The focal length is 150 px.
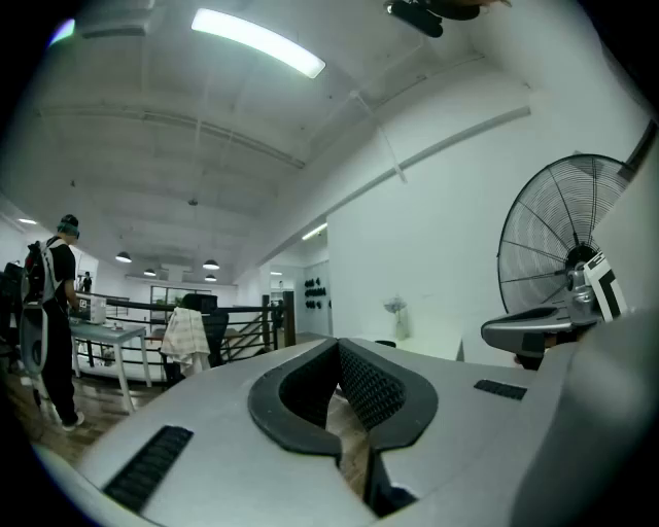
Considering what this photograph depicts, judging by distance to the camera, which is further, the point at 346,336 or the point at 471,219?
the point at 346,336

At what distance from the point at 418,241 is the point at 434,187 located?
0.423 metres

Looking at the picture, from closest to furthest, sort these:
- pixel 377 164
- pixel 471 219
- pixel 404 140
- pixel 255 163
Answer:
pixel 471 219 → pixel 404 140 → pixel 377 164 → pixel 255 163

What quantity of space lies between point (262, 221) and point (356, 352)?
4.244m

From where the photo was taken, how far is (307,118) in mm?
1639

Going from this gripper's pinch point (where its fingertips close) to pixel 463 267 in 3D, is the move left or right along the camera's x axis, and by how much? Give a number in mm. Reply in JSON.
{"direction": "right", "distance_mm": 802}

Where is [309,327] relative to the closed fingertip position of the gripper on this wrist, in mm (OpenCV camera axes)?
(-746, 2011, 4562)

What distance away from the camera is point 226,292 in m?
5.048

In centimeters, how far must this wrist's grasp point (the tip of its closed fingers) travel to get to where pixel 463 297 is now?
104.9

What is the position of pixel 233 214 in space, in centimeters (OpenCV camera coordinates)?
(-265.2, -128.2, 364.8)

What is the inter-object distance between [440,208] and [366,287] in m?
0.858

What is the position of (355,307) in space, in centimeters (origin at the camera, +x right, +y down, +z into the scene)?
(21.1, 41.3, 139.7)

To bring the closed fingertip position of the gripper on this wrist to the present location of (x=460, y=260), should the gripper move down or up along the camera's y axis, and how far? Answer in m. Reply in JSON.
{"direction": "up", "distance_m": 0.064}

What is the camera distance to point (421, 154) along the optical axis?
3.308ft

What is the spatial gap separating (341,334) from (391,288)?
71.4 cm

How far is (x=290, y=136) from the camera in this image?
6.121 feet

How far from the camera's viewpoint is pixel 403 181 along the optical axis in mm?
1160

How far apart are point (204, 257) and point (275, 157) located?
5137 millimetres

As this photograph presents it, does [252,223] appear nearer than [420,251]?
No

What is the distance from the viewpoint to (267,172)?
2609 millimetres

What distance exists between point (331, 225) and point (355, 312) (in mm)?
1002

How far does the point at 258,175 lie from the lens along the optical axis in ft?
8.654

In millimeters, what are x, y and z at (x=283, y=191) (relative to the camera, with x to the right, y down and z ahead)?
(-987, -1423, 2899)

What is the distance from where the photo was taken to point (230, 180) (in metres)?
2.578

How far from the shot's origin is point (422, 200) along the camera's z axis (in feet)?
3.383

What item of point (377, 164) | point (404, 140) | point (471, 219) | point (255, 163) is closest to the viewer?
point (471, 219)
